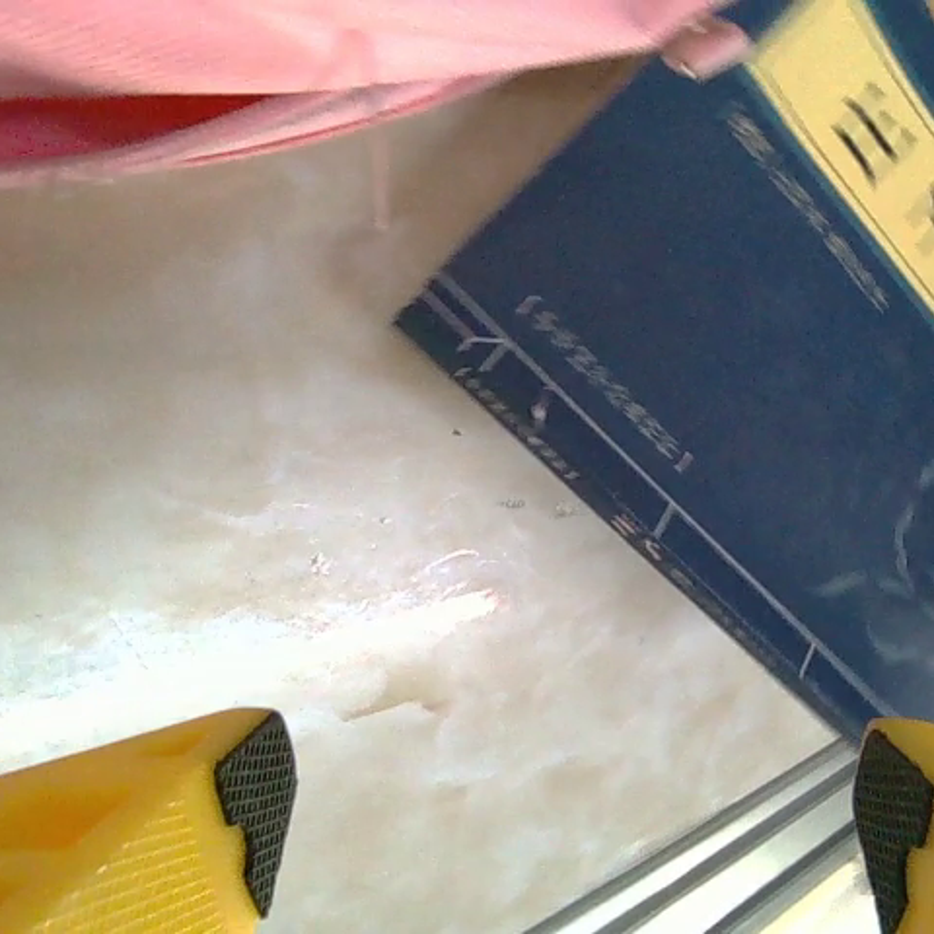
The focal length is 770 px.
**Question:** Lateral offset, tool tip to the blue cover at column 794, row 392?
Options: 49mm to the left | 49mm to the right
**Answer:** 49mm to the right

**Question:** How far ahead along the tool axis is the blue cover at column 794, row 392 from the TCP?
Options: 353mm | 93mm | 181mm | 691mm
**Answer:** 93mm

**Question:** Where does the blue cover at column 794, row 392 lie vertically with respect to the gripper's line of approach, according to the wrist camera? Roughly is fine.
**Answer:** 13mm up

